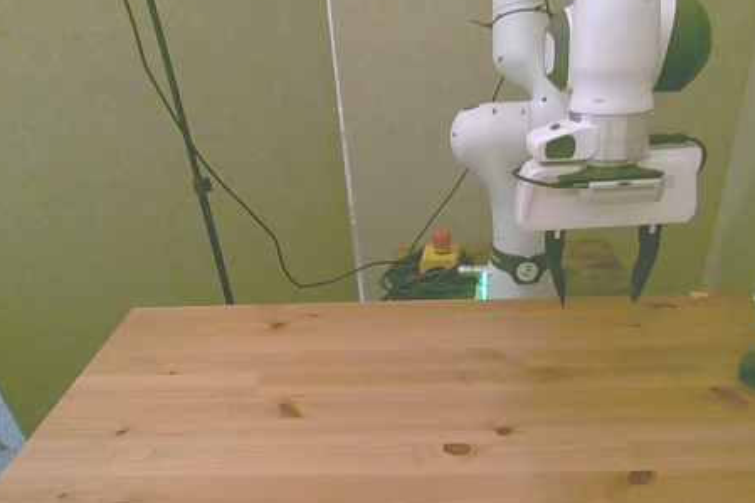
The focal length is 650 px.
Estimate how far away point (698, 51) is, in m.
0.71
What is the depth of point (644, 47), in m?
0.63
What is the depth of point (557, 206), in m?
0.72
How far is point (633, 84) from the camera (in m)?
0.64
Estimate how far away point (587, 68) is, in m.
0.65
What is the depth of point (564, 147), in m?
0.68
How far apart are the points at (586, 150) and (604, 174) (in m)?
0.04
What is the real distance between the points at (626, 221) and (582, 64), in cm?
17.5
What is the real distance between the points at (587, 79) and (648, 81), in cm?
5.9
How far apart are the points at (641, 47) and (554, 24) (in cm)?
12.2
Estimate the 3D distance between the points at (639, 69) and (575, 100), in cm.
6.9
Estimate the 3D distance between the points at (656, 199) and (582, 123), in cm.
12.3
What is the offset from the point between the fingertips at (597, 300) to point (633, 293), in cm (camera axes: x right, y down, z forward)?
4.0, -0.7, -0.9
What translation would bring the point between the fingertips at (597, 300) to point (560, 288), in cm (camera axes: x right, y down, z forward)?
-4.9, -1.3, -1.9
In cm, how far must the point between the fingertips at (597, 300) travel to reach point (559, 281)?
6.0
